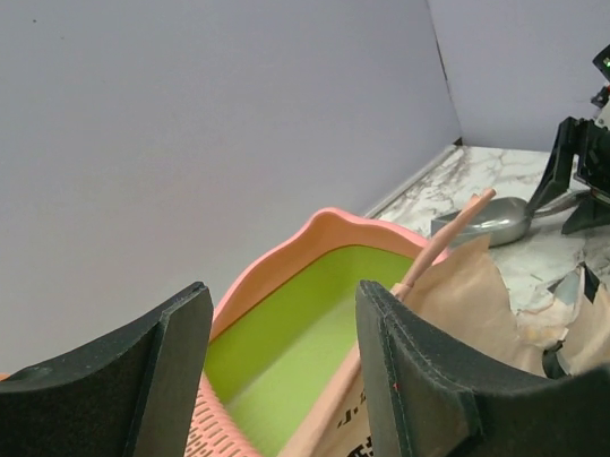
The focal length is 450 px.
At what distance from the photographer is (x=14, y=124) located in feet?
1.713

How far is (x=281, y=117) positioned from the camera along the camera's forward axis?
718 millimetres

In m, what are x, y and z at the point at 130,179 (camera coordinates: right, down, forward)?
(-0.240, -0.068, 0.610)

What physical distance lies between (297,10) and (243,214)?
329 mm

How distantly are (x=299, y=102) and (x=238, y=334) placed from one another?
38.5 cm

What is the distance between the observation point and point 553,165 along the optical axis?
552 millimetres

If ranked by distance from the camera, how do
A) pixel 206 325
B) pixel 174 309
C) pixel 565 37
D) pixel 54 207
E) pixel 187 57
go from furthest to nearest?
pixel 565 37 > pixel 187 57 > pixel 54 207 > pixel 206 325 > pixel 174 309

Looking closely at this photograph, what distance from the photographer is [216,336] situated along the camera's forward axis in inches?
21.99

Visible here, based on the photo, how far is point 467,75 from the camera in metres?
0.868

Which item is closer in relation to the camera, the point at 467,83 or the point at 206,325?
the point at 206,325

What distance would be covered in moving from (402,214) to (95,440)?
0.766 metres

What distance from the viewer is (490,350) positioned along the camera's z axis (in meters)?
0.231

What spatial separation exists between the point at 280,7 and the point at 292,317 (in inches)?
18.29

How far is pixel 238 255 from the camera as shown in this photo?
72.9 centimetres

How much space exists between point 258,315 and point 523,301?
33.4cm

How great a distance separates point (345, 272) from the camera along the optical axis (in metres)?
0.643

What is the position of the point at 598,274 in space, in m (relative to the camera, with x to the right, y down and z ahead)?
(0.349, 0.054, 0.522)

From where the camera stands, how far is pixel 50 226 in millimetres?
568

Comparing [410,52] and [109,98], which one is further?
[410,52]

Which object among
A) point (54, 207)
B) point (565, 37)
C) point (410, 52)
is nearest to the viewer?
point (54, 207)

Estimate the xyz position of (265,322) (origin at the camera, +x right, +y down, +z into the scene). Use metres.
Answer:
(-0.054, 0.129, 0.603)

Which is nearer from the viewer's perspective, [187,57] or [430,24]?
[187,57]

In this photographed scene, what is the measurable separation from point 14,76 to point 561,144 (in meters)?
0.651
